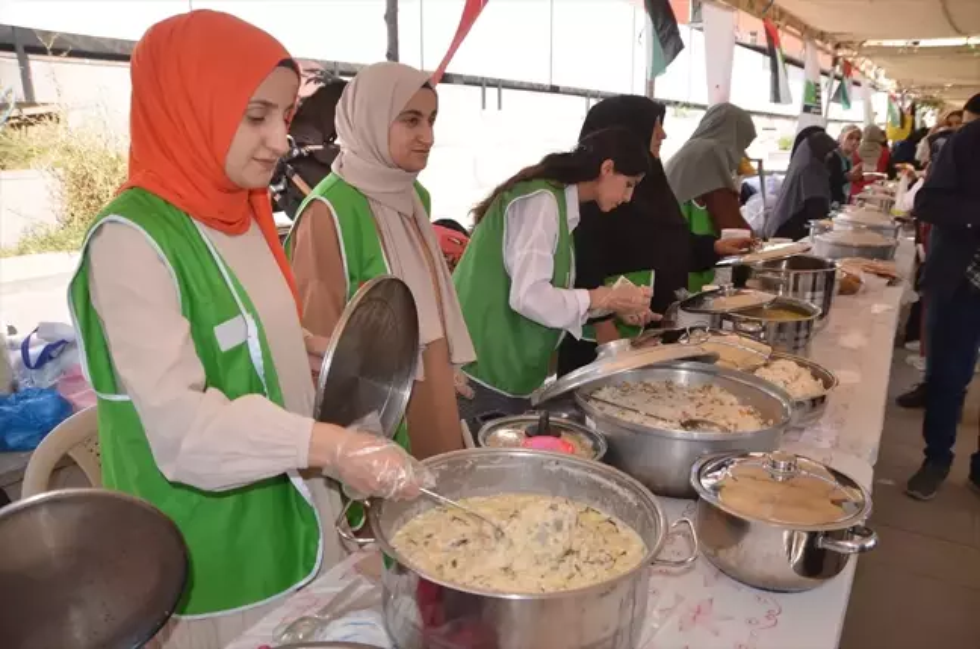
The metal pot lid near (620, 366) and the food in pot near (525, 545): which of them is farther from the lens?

the metal pot lid

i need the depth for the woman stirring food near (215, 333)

about 5.1 ft

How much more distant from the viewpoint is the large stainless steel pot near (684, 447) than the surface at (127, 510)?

about 1.9 ft

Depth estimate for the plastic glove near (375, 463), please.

about 4.5 ft

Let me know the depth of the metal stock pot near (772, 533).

about 4.9 ft

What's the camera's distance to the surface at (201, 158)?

about 5.1 ft

